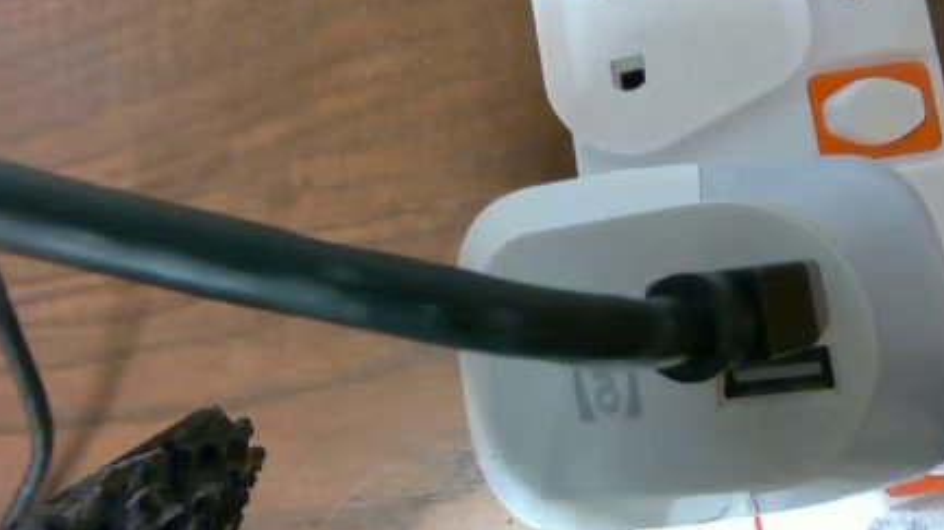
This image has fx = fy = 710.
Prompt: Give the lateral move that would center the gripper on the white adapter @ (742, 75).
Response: 1.2 inches right, approximately.

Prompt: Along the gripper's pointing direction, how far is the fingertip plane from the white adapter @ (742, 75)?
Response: 1.9 inches ahead.

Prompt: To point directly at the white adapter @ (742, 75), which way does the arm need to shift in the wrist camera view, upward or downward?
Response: Up, in its own frame.

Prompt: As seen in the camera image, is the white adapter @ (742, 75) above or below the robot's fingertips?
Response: The white adapter @ (742, 75) appears above the robot's fingertips in the camera image.

